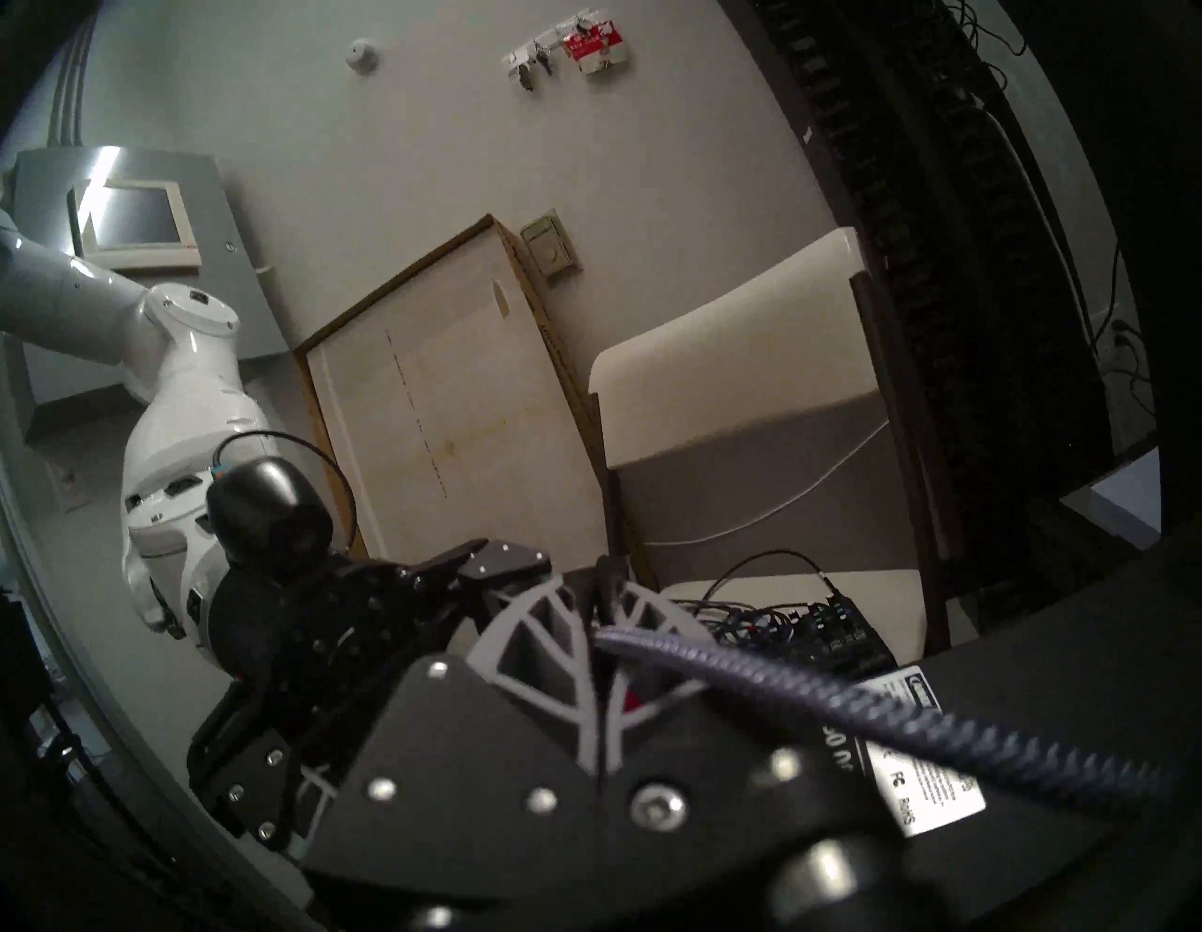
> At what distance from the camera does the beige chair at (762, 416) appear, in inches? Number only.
25.2
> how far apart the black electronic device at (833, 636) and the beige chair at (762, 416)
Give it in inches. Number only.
12.4
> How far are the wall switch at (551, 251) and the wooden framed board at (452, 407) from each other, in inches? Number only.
15.1
